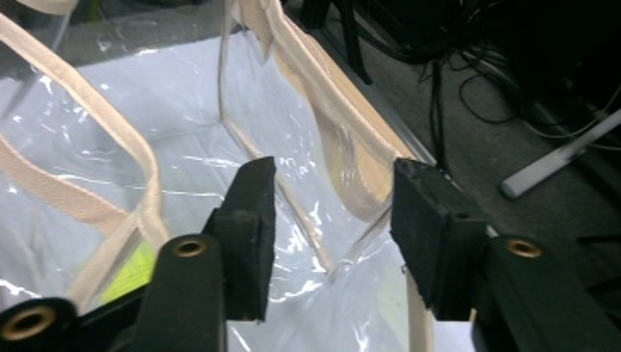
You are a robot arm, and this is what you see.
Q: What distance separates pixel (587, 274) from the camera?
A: Around 120.2 centimetres.
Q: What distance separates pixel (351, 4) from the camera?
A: Around 135.0 centimetres.
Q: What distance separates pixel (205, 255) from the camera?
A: Around 6.5 centimetres.
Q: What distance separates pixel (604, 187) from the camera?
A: Around 143.1 centimetres.
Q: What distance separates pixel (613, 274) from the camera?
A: Around 122.4 centimetres.
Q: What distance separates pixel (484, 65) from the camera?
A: Around 166.5 centimetres.
